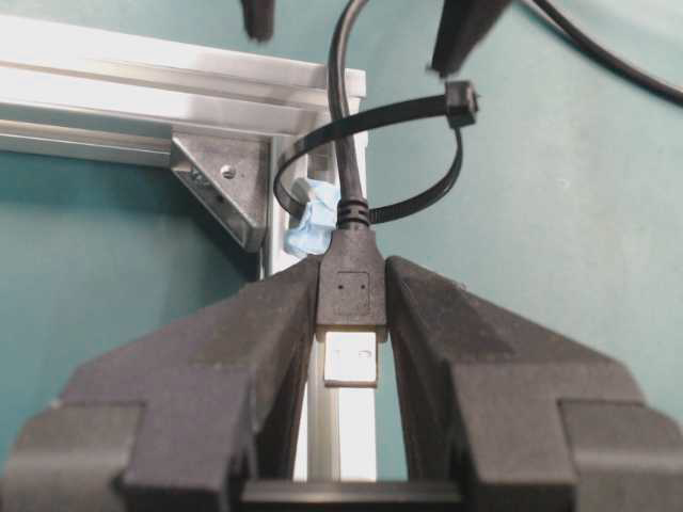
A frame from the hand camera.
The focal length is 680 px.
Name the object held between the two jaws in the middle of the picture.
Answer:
a USB plug
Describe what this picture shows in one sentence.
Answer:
A black gripper holds a USB plug on a black cable, with a zip tie loop and a metal frame behind it on a teal surface.
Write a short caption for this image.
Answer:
Robot gripper holding a USB connector
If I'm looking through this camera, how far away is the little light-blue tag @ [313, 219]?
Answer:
18.8 centimeters
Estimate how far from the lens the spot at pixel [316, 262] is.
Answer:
15.5 centimeters
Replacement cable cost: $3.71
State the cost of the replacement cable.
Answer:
The replacement cable costs $3.71.
